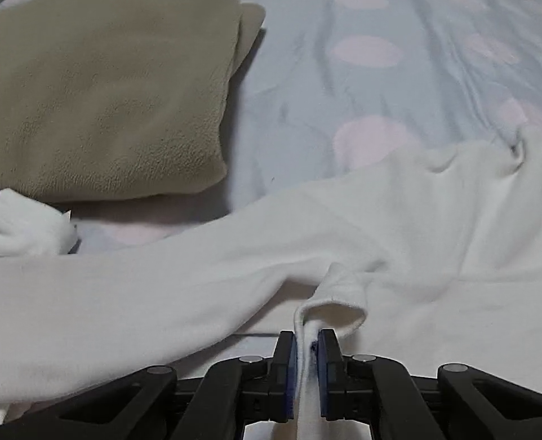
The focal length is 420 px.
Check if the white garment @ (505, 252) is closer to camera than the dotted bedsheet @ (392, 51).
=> Yes.
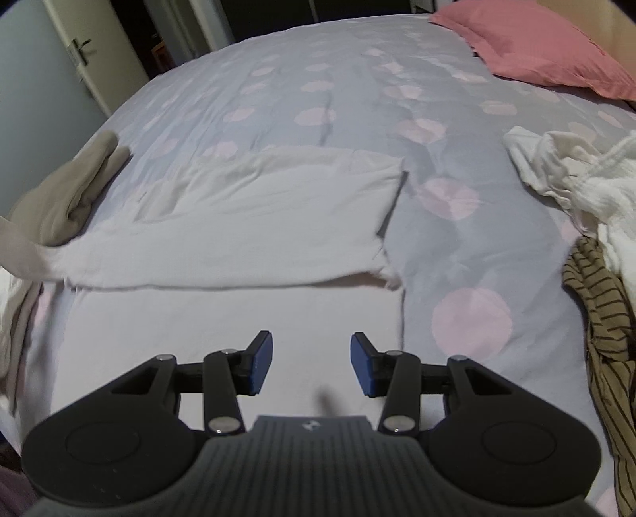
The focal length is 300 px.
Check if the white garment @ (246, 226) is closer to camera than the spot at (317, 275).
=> No.
